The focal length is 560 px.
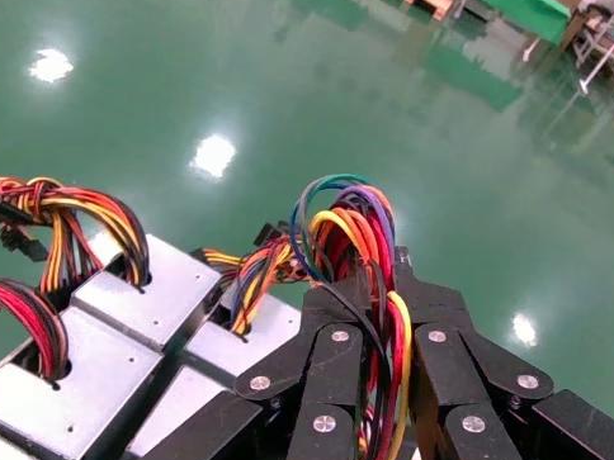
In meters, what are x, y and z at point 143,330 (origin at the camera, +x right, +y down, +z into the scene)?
(-0.098, 0.061, 0.339)

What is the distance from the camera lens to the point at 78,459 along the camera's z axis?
0.891ft

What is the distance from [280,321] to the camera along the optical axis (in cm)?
39.1

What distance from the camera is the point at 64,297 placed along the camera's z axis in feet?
1.232

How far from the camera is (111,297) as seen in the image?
0.348m

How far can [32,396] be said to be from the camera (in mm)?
288

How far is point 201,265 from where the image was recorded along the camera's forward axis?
0.398 meters

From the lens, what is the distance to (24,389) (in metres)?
0.289

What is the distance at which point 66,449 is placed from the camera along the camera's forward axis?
0.273m

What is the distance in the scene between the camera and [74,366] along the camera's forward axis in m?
0.309
